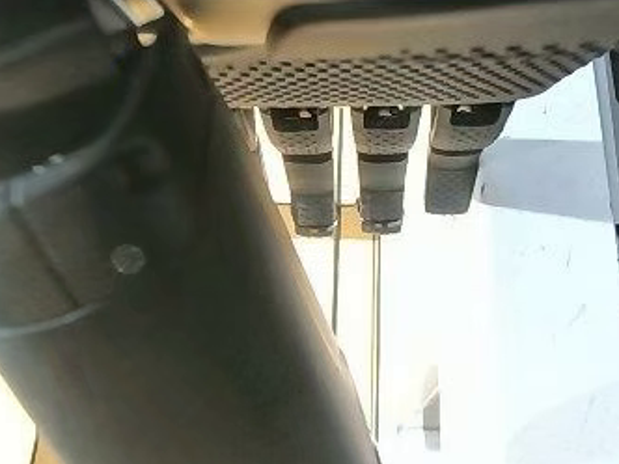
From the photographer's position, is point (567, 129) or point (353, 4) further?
point (567, 129)

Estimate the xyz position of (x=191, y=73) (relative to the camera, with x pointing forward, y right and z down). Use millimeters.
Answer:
(59, -11, -15)

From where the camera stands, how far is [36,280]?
57mm

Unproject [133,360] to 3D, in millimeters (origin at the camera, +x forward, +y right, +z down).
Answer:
(61, -19, 14)

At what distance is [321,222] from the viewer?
0.16m

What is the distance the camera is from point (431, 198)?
0.508ft

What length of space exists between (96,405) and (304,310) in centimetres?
2.7

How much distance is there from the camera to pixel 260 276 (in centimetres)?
6.5

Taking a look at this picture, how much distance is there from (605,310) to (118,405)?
16.1 cm

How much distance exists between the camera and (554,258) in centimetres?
18.0

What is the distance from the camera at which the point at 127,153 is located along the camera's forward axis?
5.5cm

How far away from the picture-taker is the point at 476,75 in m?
0.07

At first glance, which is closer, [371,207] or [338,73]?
[338,73]

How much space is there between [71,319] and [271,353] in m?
0.02

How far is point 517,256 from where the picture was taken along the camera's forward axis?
0.18 metres

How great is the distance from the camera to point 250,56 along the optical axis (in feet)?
0.22

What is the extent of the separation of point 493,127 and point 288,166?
5.0cm

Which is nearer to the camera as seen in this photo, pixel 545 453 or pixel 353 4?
pixel 353 4

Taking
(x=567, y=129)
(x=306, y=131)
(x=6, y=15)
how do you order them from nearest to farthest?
(x=6, y=15)
(x=306, y=131)
(x=567, y=129)

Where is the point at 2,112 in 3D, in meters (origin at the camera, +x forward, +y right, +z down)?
(0.055, -0.027, -0.010)

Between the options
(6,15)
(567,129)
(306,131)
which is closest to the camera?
(6,15)

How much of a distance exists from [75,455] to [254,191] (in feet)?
0.13

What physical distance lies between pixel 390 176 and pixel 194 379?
98mm
